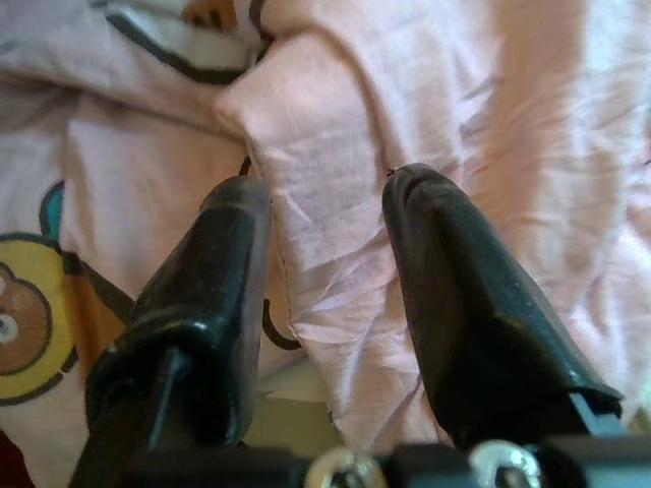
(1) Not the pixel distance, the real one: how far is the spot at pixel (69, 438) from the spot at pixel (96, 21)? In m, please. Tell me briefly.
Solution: Approximately 0.197m.
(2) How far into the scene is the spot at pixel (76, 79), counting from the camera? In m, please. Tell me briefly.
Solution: Estimated at 0.190m.
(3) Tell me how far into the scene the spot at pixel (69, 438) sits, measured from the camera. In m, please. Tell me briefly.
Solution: Depth: 0.178m.
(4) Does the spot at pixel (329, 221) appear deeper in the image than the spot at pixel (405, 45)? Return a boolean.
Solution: False
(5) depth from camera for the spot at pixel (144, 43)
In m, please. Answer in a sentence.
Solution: The depth is 0.197m.
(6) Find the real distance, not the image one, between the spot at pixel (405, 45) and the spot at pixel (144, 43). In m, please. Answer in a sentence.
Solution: It's about 0.126m.
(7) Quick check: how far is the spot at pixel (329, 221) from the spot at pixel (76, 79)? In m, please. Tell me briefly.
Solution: Around 0.145m, point to point.
